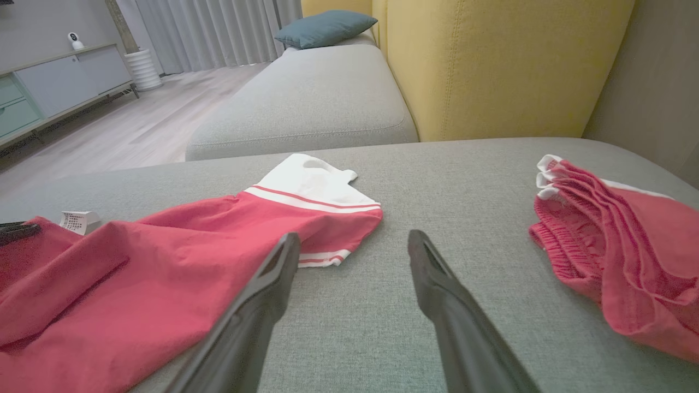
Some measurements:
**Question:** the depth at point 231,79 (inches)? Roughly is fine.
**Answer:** 109 inches

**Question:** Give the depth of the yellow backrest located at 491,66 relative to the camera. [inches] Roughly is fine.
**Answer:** 17 inches

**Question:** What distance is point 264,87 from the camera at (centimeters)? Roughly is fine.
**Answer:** 82 centimeters

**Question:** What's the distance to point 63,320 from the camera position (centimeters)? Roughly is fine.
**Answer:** 20 centimeters

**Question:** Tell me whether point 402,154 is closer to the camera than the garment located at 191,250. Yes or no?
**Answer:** No

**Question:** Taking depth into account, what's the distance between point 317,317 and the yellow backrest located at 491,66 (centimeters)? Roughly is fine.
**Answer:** 48 centimeters

